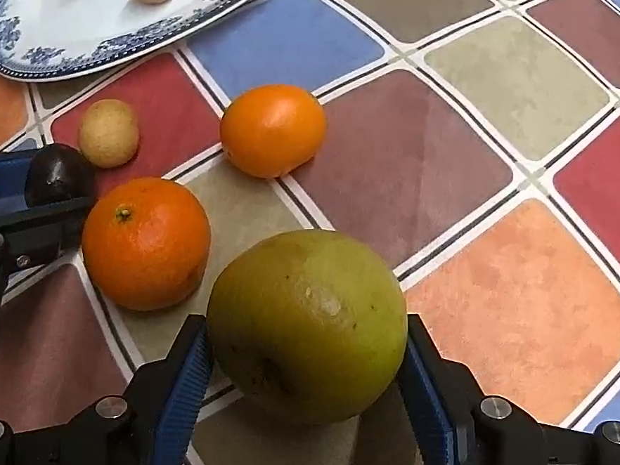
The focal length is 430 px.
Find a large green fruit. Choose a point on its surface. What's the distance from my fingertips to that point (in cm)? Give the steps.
Where the fingertips would meet: pixel (306, 328), depth ≈ 12.9 cm
Large green fruit: pixel (307, 343), depth ≈ 8.4 cm
Ahead = object depth - fingertip depth = 8.4 - 12.9 = -4.5 cm
Right of the fingertips ≈ 0.0 cm
Down from the fingertips ≈ -0.9 cm
Straight-line distance = √(ahead² + right² + down²) = √((-4.5)² + 0.0² + (-0.9)²) = 4.6 cm
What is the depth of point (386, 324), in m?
0.089
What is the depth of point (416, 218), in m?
0.139
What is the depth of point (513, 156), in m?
0.147
